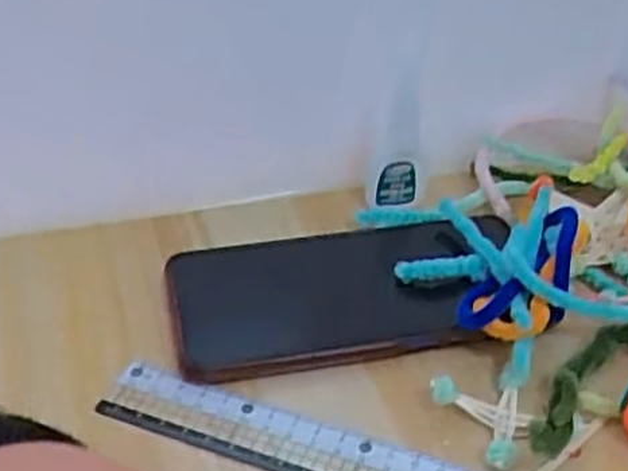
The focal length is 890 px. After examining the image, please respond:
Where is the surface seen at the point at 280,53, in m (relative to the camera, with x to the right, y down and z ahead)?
(-0.011, -0.063, 0.315)

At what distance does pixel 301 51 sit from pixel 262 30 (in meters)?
0.03

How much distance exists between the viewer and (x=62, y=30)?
322 mm

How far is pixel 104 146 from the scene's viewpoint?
40.5 centimetres

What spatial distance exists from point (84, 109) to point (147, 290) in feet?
0.27

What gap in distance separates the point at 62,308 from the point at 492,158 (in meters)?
0.23

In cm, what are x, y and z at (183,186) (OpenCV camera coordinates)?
(-6.2, -2.3, 43.5)

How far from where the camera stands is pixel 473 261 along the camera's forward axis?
397 millimetres

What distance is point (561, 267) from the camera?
386 mm

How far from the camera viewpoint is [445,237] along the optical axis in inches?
17.08

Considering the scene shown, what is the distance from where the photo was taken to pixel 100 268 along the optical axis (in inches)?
16.23

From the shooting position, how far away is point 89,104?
374 mm

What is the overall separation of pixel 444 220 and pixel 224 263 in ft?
0.36

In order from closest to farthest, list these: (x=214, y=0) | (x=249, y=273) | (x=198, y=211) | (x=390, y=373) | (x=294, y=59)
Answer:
(x=214, y=0) → (x=294, y=59) → (x=390, y=373) → (x=249, y=273) → (x=198, y=211)

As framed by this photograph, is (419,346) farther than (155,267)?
No

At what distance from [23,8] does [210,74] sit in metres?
0.07

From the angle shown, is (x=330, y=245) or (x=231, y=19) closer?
(x=231, y=19)

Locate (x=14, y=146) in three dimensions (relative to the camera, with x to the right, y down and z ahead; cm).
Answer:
(-13.4, -4.0, 41.3)

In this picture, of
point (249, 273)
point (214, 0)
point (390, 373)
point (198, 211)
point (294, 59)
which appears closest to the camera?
point (214, 0)

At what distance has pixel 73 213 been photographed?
1.509 feet

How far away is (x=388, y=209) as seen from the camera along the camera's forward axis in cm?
44.5

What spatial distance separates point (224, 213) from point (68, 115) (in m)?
0.11

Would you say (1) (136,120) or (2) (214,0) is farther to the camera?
(1) (136,120)
